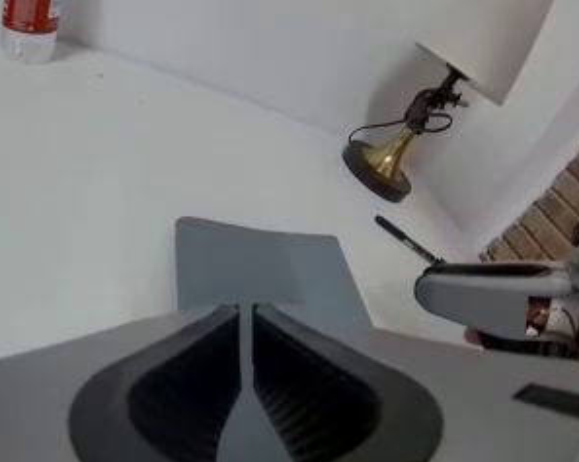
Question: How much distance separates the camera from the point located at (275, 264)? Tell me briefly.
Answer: Depth: 9.2 in.

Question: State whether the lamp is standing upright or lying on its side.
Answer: The lamp is standing upright on its base.

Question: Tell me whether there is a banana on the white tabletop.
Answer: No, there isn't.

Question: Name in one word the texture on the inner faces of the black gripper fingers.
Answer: Ridged

